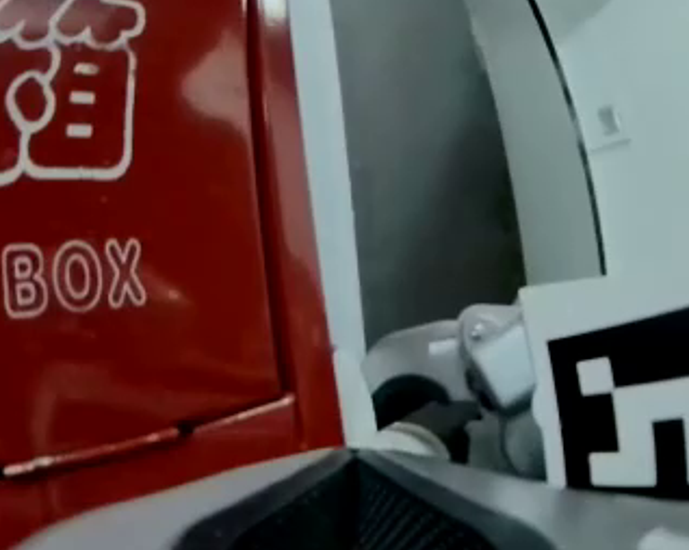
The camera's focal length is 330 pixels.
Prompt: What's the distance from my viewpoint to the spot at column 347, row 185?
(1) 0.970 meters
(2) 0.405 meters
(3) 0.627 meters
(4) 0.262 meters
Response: (2) 0.405 meters

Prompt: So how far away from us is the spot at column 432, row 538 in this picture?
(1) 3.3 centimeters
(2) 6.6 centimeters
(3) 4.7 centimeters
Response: (2) 6.6 centimeters

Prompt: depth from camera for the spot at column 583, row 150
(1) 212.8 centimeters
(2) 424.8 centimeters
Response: (1) 212.8 centimeters

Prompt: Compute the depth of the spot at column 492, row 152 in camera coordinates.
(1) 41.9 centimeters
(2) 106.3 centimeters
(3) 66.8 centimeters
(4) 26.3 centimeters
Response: (4) 26.3 centimeters

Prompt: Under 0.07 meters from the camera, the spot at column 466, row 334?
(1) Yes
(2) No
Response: (2) No

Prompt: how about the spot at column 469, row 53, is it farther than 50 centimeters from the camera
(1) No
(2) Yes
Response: (1) No

